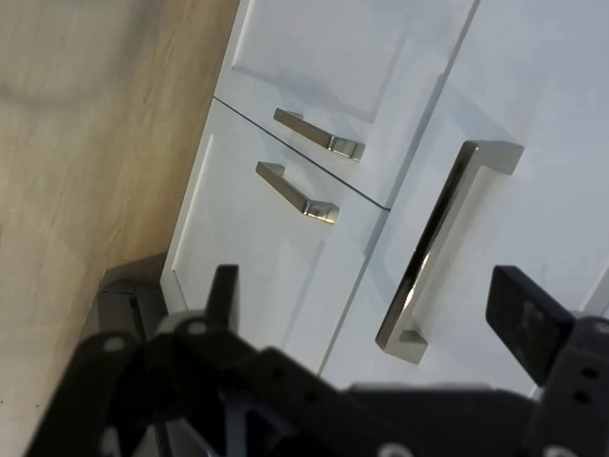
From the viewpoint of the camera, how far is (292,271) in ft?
1.497

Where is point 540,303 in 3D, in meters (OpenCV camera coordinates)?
(0.065, 0.021, 0.134)

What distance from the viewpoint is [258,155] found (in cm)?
58.0

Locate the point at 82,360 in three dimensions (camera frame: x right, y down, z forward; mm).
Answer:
(-48, 29, 99)

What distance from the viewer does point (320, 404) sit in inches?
3.26

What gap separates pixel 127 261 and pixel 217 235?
39.9 cm

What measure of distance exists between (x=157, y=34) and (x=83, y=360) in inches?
33.77

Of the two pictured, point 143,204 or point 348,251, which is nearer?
point 348,251

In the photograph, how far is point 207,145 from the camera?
79.6 cm

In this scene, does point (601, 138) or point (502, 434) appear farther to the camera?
point (601, 138)

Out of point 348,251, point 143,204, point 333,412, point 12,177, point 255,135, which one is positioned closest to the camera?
point 333,412

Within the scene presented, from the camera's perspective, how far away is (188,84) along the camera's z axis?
0.892 m

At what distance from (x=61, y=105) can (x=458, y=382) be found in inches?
32.07

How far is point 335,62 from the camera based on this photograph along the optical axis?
0.445 m

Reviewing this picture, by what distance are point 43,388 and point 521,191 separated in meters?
1.110

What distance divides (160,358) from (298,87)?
1.448 ft

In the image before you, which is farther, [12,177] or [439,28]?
[12,177]

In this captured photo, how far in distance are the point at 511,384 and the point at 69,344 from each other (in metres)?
1.001

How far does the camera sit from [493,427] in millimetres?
88

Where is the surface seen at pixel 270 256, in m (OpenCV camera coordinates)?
(-0.037, 0.031, 0.506)

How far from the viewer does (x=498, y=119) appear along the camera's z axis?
0.273m

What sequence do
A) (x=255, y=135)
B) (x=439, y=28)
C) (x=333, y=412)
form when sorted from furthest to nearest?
1. (x=255, y=135)
2. (x=439, y=28)
3. (x=333, y=412)

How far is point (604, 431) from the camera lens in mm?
77
